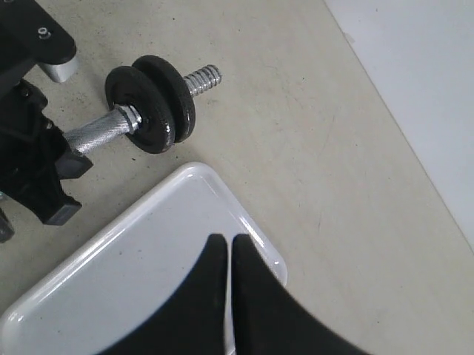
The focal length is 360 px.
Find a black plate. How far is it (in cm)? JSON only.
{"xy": [176, 89], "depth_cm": 29.1}
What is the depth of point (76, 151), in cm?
27.8
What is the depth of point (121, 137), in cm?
39.5
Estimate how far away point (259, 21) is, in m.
0.493
